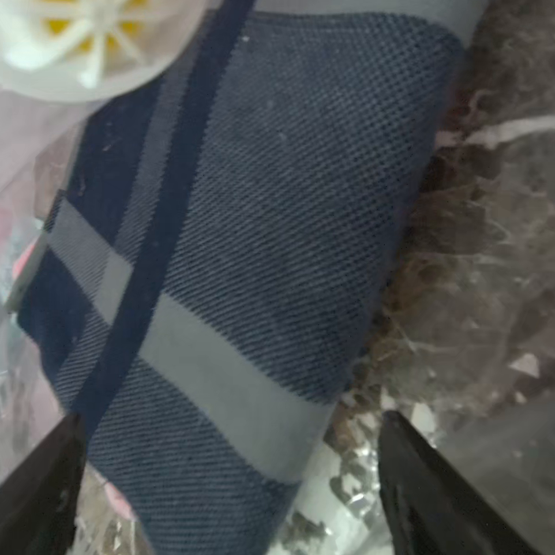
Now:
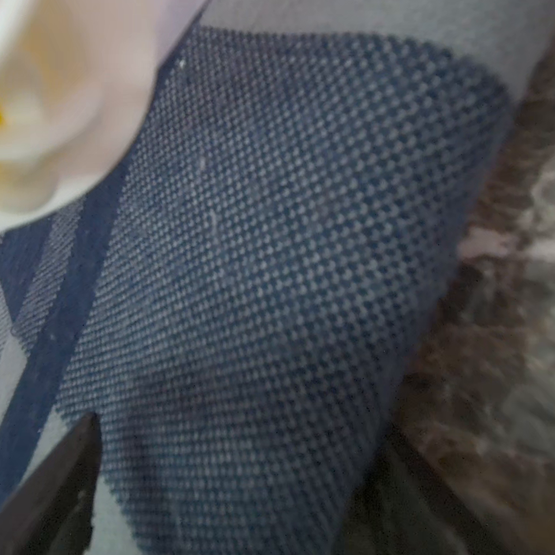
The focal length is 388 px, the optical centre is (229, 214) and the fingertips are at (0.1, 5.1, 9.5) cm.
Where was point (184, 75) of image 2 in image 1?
[247, 46]
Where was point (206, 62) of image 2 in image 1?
[264, 36]
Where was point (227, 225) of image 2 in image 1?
[292, 139]
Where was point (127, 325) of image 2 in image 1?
[219, 221]
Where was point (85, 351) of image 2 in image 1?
[184, 248]
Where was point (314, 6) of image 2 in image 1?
out of view
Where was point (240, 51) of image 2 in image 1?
[289, 27]
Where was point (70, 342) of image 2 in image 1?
[171, 244]
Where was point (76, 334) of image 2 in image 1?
[175, 238]
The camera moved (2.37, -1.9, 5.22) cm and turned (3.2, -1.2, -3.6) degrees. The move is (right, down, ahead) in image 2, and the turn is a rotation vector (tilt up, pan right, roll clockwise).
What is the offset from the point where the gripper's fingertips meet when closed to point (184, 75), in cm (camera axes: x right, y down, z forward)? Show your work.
Match in image 1: (247, 46)
Lens distortion: small
With the camera's turn undone = (247, 46) rotated by (-3.2, 1.2, 3.6) degrees = (264, 73)
Disparity in x = 264 - 184 = 80 px
Pixels from centre = 264 - 229 = 35 px
Depth = (focal length * move right - pixels from centre * move ahead) / disparity = (388 * 2.37 - 35 * 5.22) / 80 = (919.56 - 182.7) / 80 = 736.86 / 80 = 9.2 cm
Right of the camera: about -1.1 cm
Down from the camera: about -3.1 cm
From the fingertips = (right, down, depth) - fingertips = (-1.1, -3.1, 9.2) - (0.1, 5.1, 9.5) = (-1.2, -8.2, -0.3) cm
Between the fingers? no
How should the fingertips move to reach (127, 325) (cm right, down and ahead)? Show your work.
Match in image 1: (219, 221)
Lens distortion: small
With the camera's turn undone = (219, 221) rotated by (-3.2, 1.2, 3.6) degrees = (226, 242)
Disparity in x = 226 - 127 = 99 px
Pixels from centre = 226 - 229 = -3 px
Depth = (focal length * move right - pixels from centre * move ahead) / disparity = (388 * 2.37 - (-3) * 5.22) / 99 = (919.56 - (-15.66)) / 99 = 935.22 / 99 = 9.4 cm
Right of the camera: about -2.5 cm
Down from the camera: about 2.5 cm
From the fingertips = (right, down, depth) - fingertips = (-2.5, 2.5, 9.4) - (0.1, 5.1, 9.5) = (-2.6, -2.6, -0.1) cm
Between the fingers? no
